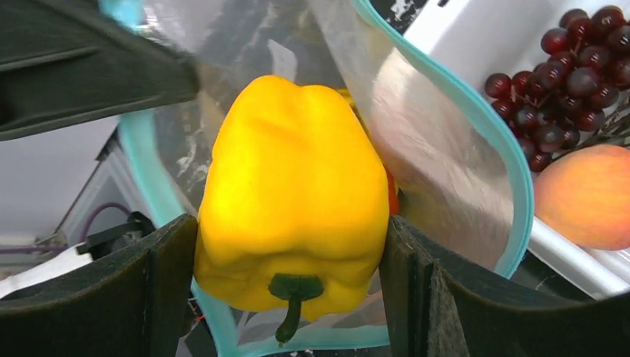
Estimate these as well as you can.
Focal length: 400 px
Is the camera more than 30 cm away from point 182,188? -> No
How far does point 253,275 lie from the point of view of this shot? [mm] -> Around 127 mm
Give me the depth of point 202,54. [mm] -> Around 145 mm
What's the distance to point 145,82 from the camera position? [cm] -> Around 14.3 cm
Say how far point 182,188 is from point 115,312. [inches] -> Around 3.8 in
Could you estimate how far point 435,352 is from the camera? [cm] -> Around 8.4 cm
